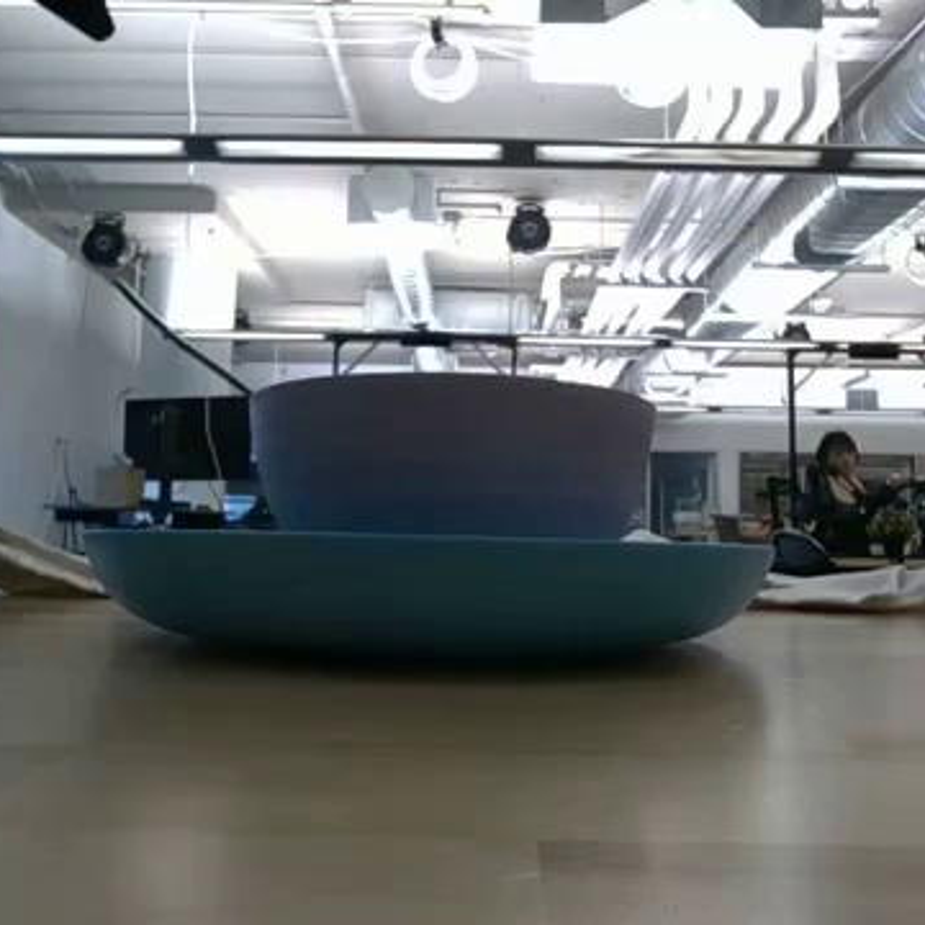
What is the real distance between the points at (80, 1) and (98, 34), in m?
0.02
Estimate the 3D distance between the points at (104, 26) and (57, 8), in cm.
2.4
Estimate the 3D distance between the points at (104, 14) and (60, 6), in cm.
2.2
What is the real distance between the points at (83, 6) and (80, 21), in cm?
0.9
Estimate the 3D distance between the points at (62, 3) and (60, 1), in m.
0.002
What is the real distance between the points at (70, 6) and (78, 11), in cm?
0.4
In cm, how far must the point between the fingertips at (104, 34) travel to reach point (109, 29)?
0.5
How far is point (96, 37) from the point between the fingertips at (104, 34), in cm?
0.5
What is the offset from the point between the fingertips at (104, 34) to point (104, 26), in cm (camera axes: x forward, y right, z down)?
-0.5, 0.2, -0.2
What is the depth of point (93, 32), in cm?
46.7
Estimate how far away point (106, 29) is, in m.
0.47
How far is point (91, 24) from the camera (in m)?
0.46
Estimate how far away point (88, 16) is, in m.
0.46
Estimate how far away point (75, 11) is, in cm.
45.9
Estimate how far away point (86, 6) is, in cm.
45.9
